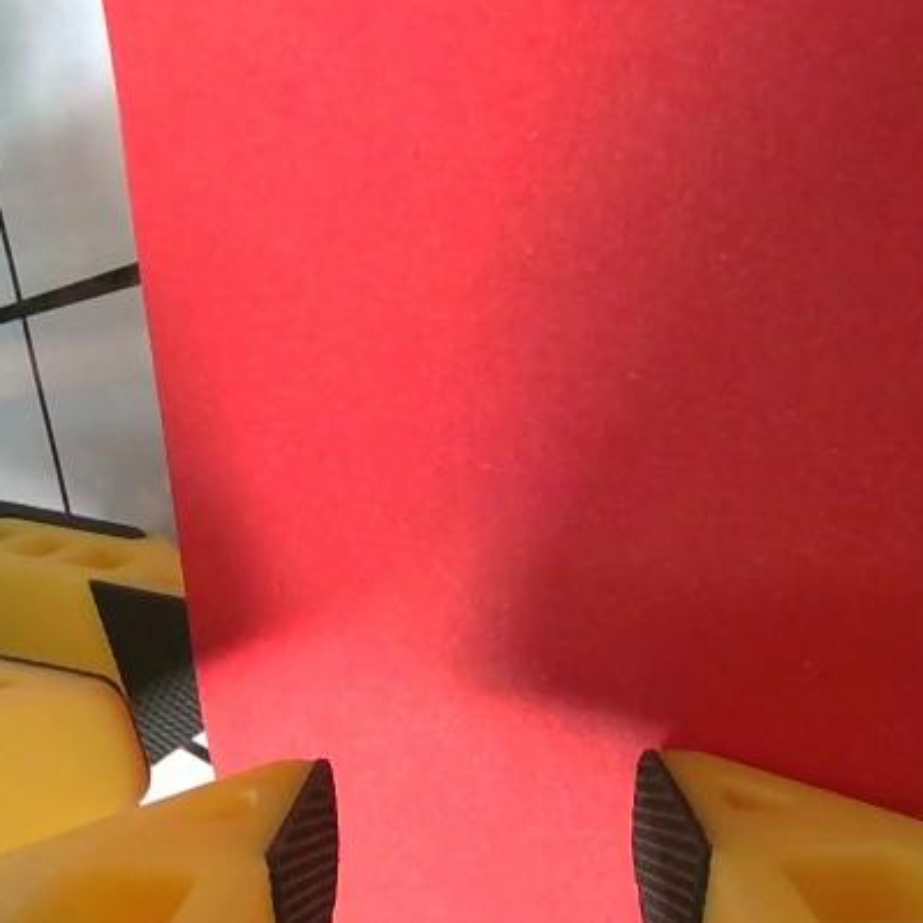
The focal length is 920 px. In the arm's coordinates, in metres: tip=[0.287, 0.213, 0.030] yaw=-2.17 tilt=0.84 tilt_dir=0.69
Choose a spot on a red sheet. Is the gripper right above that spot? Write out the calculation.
Red sheet: pixel (563, 218)
Where the gripper would land: (567, 755)
Offset right in the image ≈ 0.000 m
Offset up in the image ≈ 0.057 m
Image right, in the arm's axes = (cos(yaw), sin(yaw)) = (cos(-2.17), sin(-2.17)) = (-0.564, -0.826)
Image up, in the arm's axes = (-sin(yaw), cos(yaw)) = (0.826, -0.564)
Move = offset right × image right + offset up × image up = 0.000 × (-0.564, -0.826) + 0.057 × (0.826, -0.564) = (0.047, -0.032) m
Target = tip + move = (0.287, 0.213) + (0.047, -0.032) = (0.334, 0.181) m
Distance to move = √(0.047² + (-0.032)²) = 0.057 m
Lined up (within 0.02 m)? 0.057 ≥ 0.02, so no
